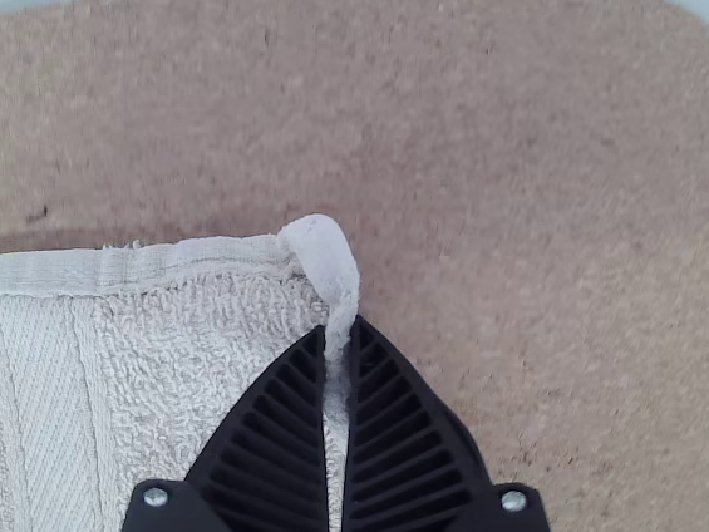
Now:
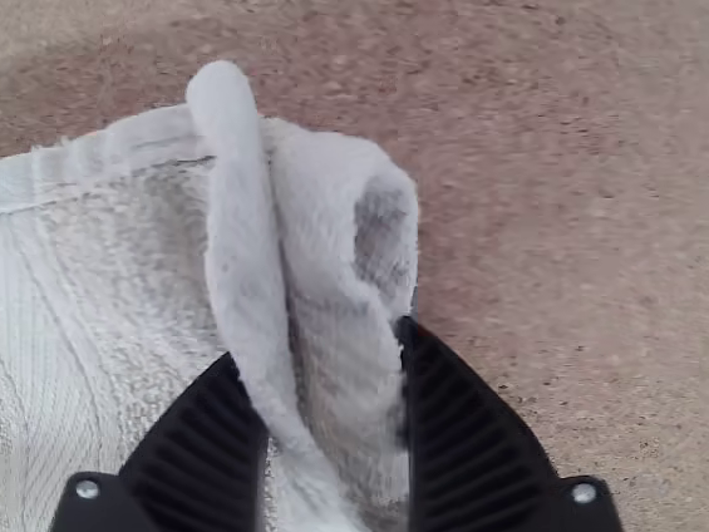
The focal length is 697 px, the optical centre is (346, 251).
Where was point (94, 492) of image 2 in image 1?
on the gripper
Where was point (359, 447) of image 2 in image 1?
out of view
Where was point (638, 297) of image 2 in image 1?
out of view
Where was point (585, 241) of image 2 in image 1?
out of view
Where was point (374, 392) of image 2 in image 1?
out of view
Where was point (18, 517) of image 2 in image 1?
out of view
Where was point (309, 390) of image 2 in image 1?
out of view
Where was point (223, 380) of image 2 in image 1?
on the gripper
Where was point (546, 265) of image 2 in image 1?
out of view
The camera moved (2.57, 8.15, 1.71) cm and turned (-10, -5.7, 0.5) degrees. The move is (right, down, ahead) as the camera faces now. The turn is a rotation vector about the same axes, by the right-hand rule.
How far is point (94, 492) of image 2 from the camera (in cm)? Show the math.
Same point in image 1: it moves with the camera, so can't triangulate
Depth by eye: about 8.6 cm
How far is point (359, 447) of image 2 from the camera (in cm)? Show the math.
Same point in image 1: out of view, so can't triangulate
Depth by eye: about 12.0 cm
